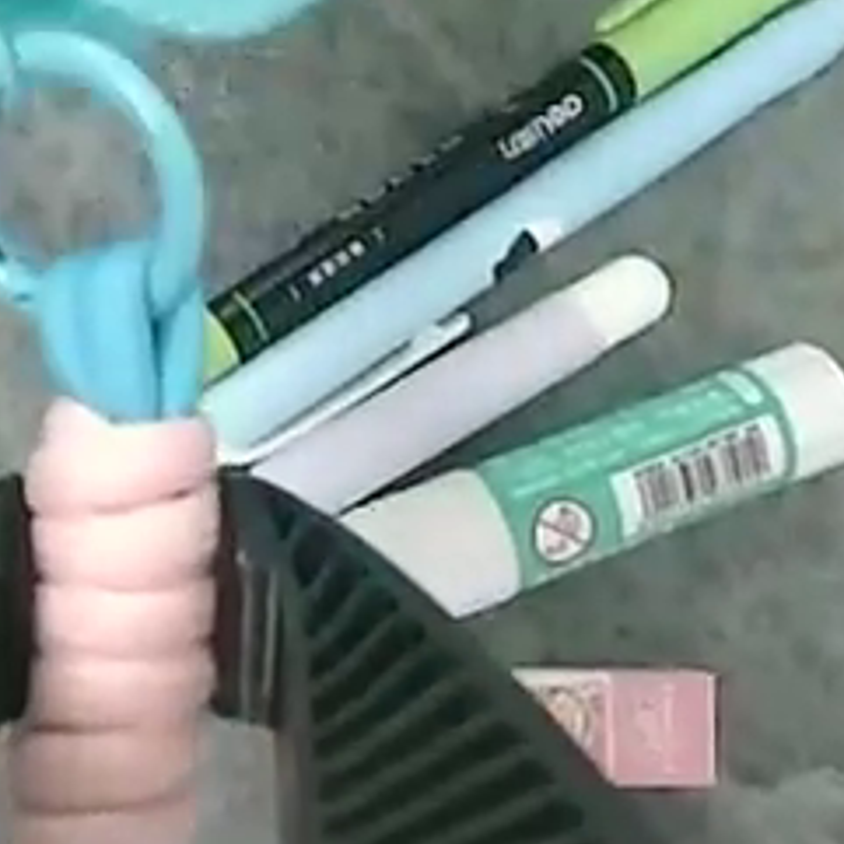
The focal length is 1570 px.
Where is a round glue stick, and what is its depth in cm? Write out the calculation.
Pixel: (628, 478)
Edges: (587, 426), (632, 547)
Size in the image = √((632 − 587)² + (547 − 426)²) = 129 px
True size ≈ 1.9 cm
Distance = focal length × true size / size in the image = 1570 × 1.9 / 129 = 23.1 cm
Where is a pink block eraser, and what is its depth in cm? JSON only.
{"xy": [628, 723], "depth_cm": 22.9}
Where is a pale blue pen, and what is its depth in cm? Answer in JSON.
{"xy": [660, 127], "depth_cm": 24.8}
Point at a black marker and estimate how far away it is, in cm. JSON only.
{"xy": [520, 127], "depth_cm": 24.0}
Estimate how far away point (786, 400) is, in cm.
23.9
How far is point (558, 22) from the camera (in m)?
0.252
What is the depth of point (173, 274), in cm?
12.7
